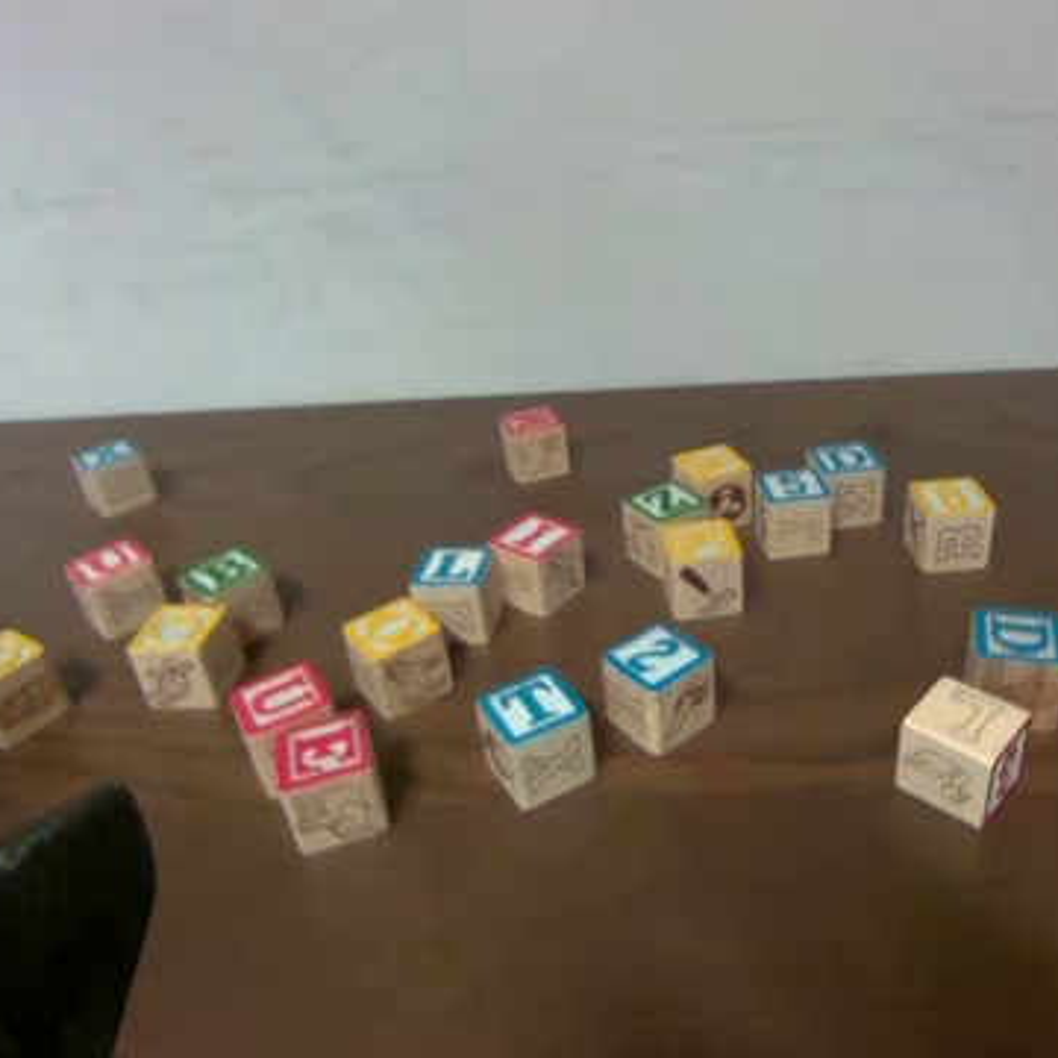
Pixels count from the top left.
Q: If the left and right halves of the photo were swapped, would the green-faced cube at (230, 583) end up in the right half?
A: Yes
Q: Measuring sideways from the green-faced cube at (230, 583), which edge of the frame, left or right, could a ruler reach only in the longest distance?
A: Right
